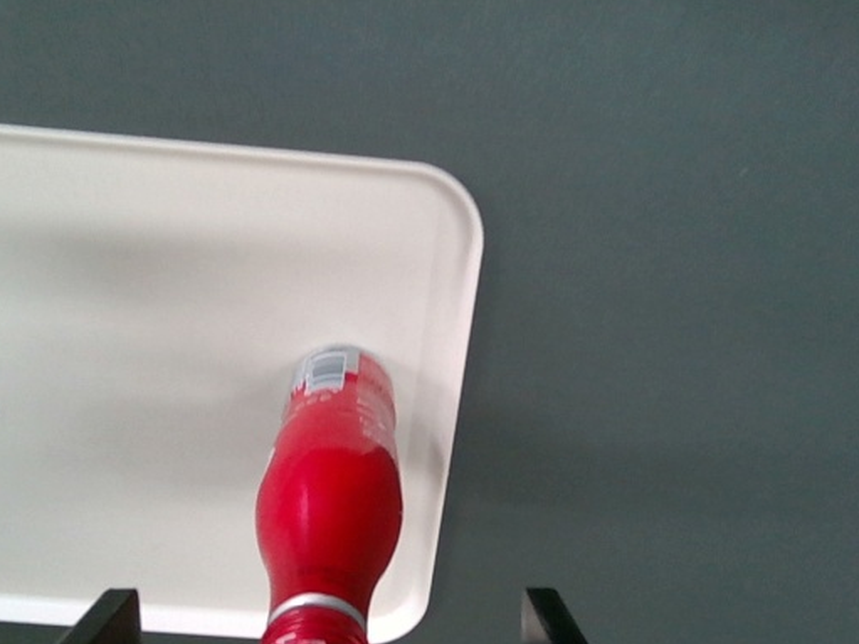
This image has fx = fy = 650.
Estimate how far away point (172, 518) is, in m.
0.358
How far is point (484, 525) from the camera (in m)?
0.365
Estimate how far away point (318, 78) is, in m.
0.281
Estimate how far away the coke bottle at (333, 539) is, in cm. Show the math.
Actual size ≈ 4.3 cm
Edge pixels: (257, 539), (397, 540)
Apparent size = √((397 - 257)² + (540 - 539)²) = 140 px
Depth = focal length × actual size / apparent size = 650 × 4.3 / 140 = 20.0 cm
